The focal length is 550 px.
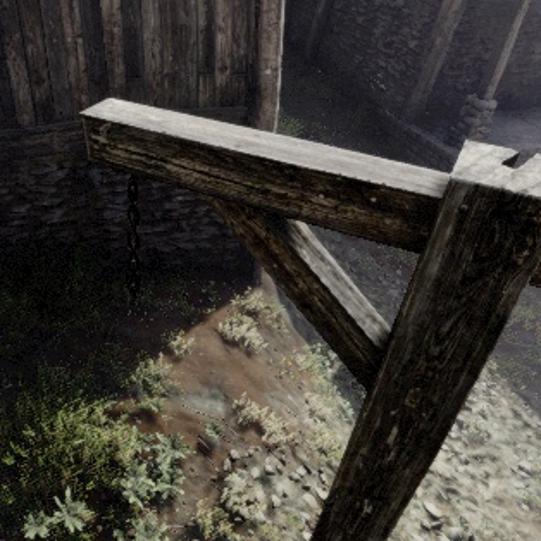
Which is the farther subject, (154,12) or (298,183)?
(154,12)

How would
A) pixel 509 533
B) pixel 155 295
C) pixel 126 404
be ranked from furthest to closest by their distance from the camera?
pixel 509 533 > pixel 155 295 > pixel 126 404

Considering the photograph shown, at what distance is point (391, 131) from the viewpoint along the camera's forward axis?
16.8 metres

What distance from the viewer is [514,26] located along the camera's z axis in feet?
46.0

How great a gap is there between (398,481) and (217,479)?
4.21m

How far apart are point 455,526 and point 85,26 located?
8770mm

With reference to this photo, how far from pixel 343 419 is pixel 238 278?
287 centimetres

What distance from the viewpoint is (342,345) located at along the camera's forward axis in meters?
2.10

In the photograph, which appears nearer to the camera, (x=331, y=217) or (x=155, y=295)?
(x=331, y=217)

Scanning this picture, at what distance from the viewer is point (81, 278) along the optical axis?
321 inches

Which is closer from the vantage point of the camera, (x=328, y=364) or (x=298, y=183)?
(x=298, y=183)

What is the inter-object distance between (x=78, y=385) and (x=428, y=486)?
5899mm

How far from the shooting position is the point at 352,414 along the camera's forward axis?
958 centimetres

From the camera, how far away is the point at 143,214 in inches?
325

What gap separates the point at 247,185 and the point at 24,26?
576 cm

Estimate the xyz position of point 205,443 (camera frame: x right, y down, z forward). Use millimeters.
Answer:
(-792, 2050, 6392)

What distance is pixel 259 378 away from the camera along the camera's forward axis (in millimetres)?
7900

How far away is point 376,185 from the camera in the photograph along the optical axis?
173 centimetres

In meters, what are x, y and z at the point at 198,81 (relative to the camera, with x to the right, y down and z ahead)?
(-1.01, -2.52, 7.45)

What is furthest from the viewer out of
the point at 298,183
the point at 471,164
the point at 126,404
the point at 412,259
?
the point at 412,259

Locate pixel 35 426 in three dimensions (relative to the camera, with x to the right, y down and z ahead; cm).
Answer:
(-274, 182, 596)

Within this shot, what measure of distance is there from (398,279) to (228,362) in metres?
6.35

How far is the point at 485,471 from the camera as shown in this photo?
9877 mm
